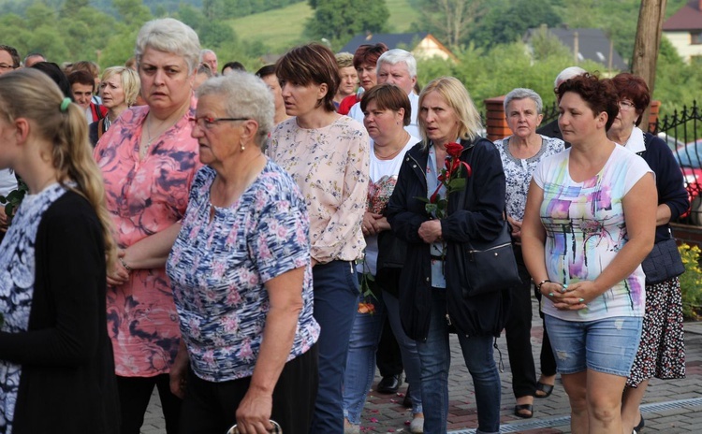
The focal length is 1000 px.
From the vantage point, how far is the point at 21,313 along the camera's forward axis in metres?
2.93

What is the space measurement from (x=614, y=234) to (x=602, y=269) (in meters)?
0.19

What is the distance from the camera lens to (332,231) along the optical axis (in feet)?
15.4

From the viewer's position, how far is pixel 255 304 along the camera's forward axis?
334 cm

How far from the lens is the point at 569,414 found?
6.47 metres

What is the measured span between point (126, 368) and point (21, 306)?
0.94 metres

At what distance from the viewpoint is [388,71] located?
287 inches

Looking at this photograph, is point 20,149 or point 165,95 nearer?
point 20,149

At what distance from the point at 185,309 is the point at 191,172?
0.60 m

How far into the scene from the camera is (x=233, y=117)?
3.44 meters

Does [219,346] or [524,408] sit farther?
[524,408]

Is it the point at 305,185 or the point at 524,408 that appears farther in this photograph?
the point at 524,408

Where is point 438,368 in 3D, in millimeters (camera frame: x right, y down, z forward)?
(477, 828, 5430)

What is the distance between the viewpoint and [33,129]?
297 cm

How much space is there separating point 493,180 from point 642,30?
6.18m

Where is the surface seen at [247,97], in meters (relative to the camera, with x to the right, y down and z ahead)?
(-0.36, -0.41, 3.47)

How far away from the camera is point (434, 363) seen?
5426 millimetres

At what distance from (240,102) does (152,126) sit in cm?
63

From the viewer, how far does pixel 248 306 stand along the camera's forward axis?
11.0ft

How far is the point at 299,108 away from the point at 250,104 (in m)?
1.33

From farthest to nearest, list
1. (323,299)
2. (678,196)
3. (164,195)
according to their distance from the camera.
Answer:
1. (678,196)
2. (323,299)
3. (164,195)

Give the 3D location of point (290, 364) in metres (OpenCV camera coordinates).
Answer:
(-0.21, 0.50, 3.42)

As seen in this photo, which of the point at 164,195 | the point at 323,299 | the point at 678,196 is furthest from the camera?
the point at 678,196
